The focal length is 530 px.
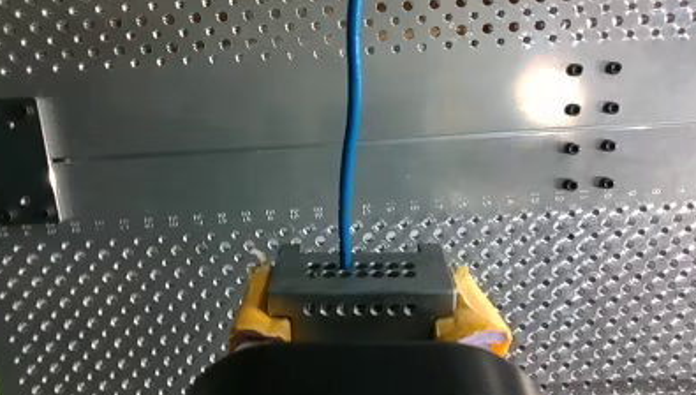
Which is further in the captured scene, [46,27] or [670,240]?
[670,240]

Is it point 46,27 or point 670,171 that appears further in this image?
point 670,171

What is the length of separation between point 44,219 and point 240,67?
0.201 metres

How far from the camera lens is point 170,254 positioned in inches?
17.52

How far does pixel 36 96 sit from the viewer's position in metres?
0.416

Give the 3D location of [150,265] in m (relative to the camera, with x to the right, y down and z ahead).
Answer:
(-0.166, 0.057, 0.447)

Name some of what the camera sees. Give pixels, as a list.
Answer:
- cable (355, 117)

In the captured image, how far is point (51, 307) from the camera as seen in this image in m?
0.453

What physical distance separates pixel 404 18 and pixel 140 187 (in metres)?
0.249

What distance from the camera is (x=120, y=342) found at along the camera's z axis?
1.520ft

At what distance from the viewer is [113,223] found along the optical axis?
439 mm

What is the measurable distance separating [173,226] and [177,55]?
0.136 meters

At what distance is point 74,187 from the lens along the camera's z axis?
17.00 inches

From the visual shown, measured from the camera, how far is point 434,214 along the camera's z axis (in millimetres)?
441

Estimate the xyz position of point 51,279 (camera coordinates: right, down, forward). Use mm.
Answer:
(-249, 69, 448)

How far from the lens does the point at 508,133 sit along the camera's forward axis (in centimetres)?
42.8

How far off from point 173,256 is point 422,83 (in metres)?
0.248

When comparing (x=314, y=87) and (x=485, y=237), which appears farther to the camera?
(x=485, y=237)
